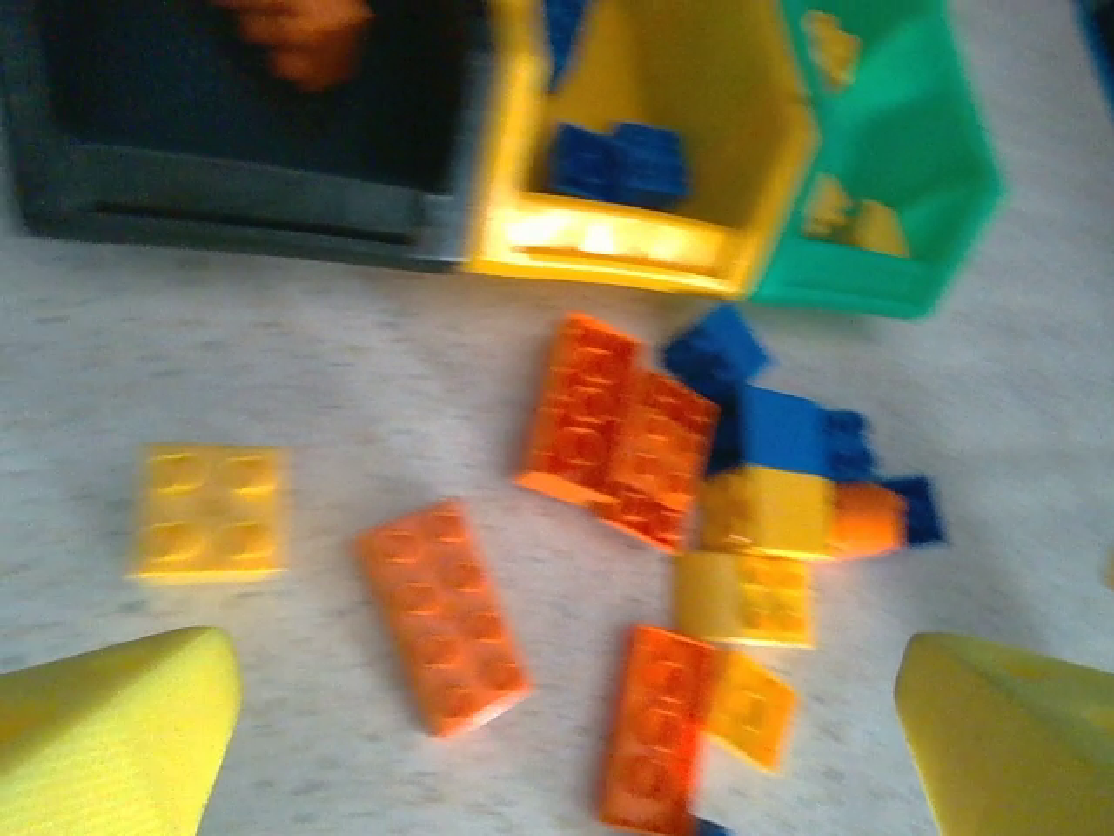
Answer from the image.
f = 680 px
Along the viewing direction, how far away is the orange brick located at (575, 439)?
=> Around 9.3 in
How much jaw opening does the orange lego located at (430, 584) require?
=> Around 1.2 in
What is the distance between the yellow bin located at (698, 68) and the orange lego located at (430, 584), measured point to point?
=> Around 9.3 in
